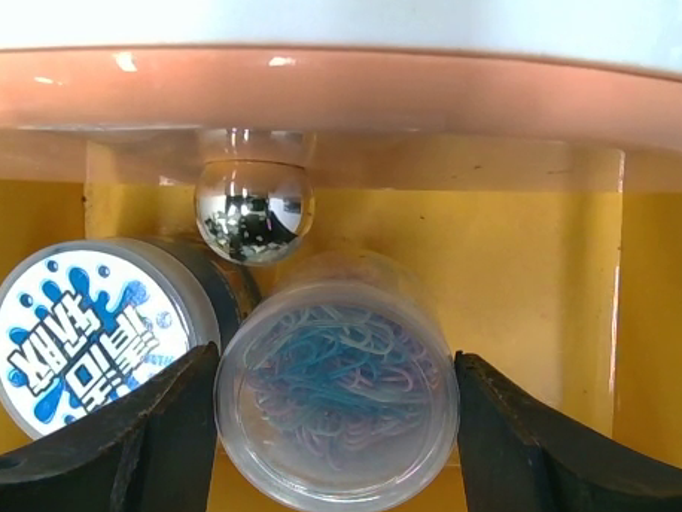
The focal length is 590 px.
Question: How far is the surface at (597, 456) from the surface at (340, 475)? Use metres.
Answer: 0.076 m

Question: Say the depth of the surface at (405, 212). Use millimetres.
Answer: 215 mm

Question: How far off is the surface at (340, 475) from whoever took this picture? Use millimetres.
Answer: 141 mm

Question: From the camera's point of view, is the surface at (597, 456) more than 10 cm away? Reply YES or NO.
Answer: NO

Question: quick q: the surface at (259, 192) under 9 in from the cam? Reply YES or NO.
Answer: YES

